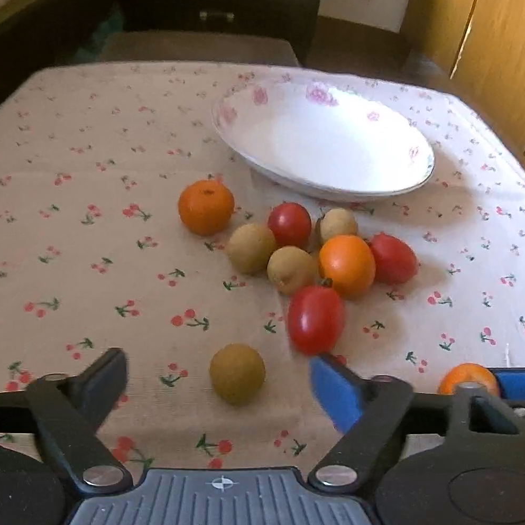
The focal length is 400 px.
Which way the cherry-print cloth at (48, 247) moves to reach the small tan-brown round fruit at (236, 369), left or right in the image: right.
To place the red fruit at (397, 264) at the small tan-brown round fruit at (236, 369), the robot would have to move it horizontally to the left in the image.
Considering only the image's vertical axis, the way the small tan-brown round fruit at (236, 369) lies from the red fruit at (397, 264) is down.
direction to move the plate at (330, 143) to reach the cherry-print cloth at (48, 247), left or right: left
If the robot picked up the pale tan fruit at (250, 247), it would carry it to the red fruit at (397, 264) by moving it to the right in the frame.
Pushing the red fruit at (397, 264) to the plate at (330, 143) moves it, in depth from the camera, farther
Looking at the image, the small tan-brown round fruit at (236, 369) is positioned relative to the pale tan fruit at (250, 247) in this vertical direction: down.
